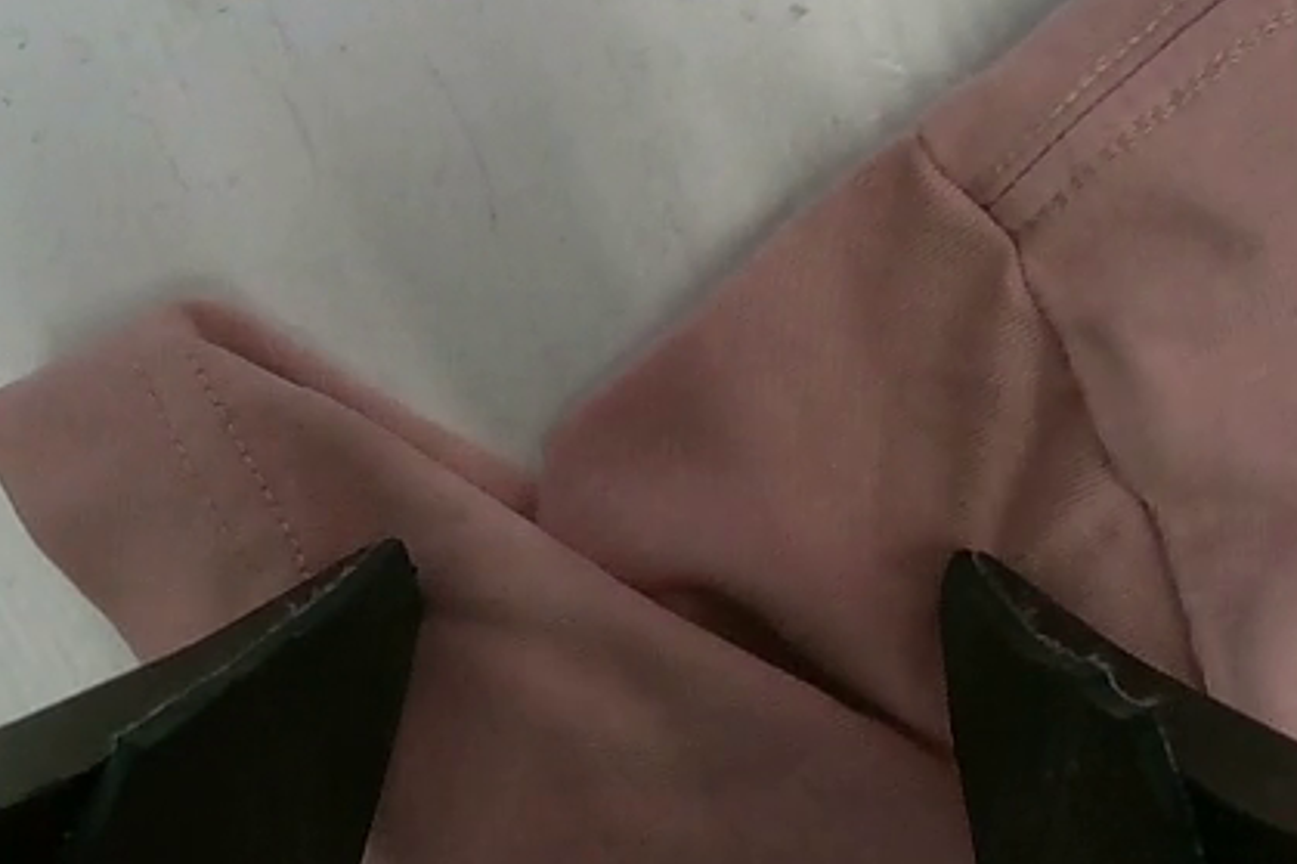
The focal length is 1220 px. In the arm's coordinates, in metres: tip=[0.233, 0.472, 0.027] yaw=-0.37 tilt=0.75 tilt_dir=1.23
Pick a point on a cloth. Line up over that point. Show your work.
Cloth: pixel (1162, 329)
Spot straight below the gripper: (673, 577)
Gap right in the picture ≈ 0.054 m
Gap up in the picture ≈ 0.032 m
Picture right, in the arm's axes = (cos(yaw), sin(yaw)) = (cos(-0.37), sin(-0.37)) = (0.932, -0.362)
Picture up, in the arm's axes = (-sin(yaw), cos(yaw)) = (0.362, 0.932)
Move = gap right × picture right + gap up × picture up = 0.054 × (0.932, -0.362) + 0.032 × (0.362, 0.932) = (0.062, 0.010) m
Target = tip + move = (0.233, 0.472) + (0.062, 0.010) = (0.295, 0.482) m
Length of the move = √(0.062² + 0.010²) = 0.063 m
Lined up to begin with (within 0.02 m)? 0.063 ≥ 0.02, so no
